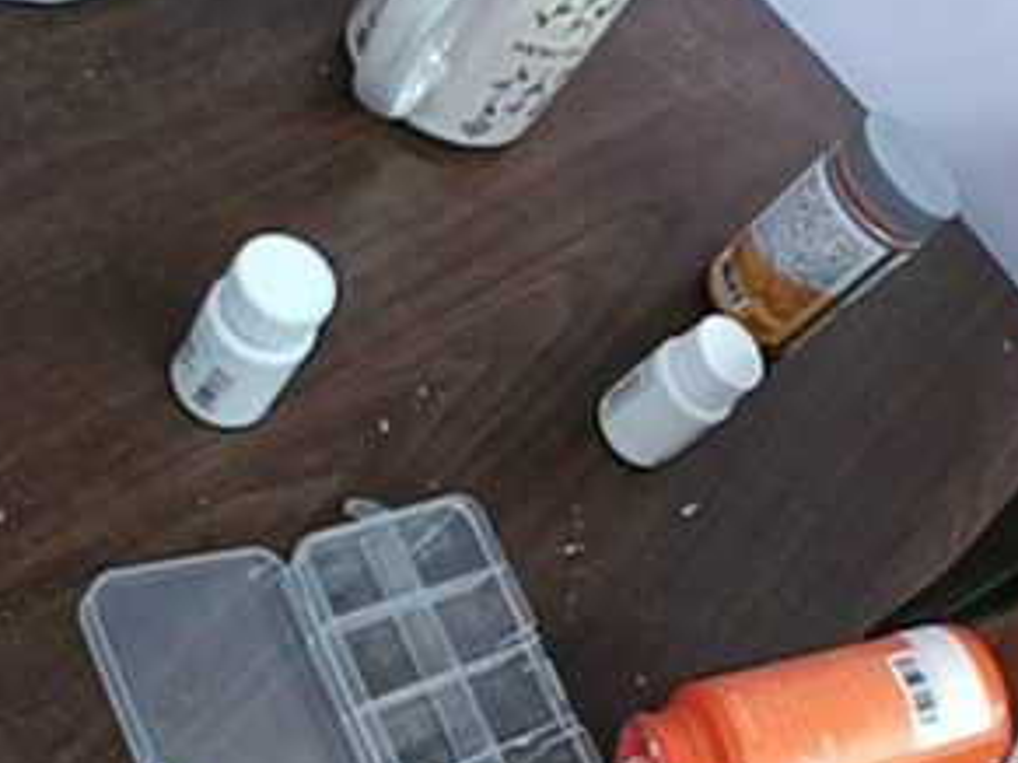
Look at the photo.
1. Can you estimate how wide the small white bottle at pixel column 257, row 323 actually is? Answer in mm.
roughly 32 mm
2. Camera-to-small white bottle at pixel column 257, row 323 range? Answer in mm.
roughly 317 mm
